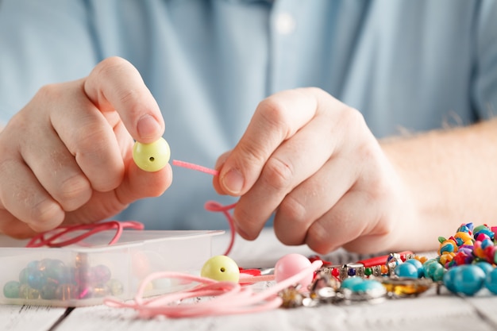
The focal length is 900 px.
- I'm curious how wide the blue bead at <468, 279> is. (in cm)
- about 1.6 cm
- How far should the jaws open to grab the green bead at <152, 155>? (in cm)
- about 2.1 cm
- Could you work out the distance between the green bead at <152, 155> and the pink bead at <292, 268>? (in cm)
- about 10.0 cm
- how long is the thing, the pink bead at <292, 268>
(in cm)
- about 2.0 cm
